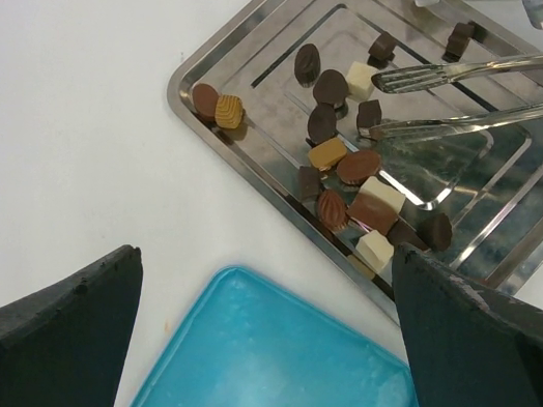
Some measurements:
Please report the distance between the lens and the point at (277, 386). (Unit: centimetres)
About 34.5 centimetres.
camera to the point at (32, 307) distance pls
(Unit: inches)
About 3.6 inches.
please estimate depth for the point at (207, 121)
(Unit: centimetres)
About 41.8 centimetres.
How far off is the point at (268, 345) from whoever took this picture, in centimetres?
About 35.5 centimetres.
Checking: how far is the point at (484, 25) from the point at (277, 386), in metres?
About 0.359 metres.
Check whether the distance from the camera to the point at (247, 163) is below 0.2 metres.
No.
